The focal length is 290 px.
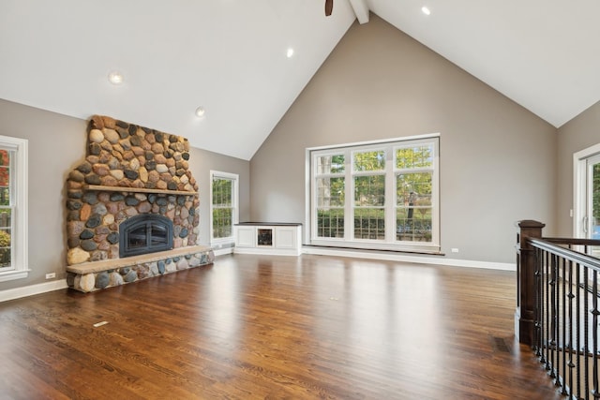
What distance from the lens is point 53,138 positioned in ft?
13.6

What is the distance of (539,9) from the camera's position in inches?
118

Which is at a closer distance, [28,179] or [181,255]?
[28,179]

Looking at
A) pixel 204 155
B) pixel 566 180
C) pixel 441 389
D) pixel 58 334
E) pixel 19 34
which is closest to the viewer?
pixel 441 389

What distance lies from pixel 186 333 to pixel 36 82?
3.78 m

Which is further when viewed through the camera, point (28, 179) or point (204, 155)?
point (204, 155)

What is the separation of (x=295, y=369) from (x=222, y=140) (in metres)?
5.62

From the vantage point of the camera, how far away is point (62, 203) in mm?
4246

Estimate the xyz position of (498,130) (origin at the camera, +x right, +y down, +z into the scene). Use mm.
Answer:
(3666, -1283, 5324)

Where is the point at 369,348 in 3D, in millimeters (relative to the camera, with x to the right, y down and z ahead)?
(589, 1257, 2428)

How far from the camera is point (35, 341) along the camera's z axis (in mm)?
2582

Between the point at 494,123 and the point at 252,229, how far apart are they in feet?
18.4

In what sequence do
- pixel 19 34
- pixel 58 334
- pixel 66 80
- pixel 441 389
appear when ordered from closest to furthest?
1. pixel 441 389
2. pixel 58 334
3. pixel 19 34
4. pixel 66 80

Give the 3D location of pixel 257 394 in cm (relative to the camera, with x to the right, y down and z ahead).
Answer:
(-27, 125, 185)

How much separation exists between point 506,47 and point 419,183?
2.87 meters

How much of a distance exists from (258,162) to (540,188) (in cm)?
615

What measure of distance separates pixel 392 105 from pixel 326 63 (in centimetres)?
196

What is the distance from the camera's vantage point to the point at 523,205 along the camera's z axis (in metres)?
5.19

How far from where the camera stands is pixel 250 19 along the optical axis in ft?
15.7

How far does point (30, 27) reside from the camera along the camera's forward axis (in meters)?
3.25

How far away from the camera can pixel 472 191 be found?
556cm

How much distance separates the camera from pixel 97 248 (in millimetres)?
4531

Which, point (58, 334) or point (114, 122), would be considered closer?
point (58, 334)
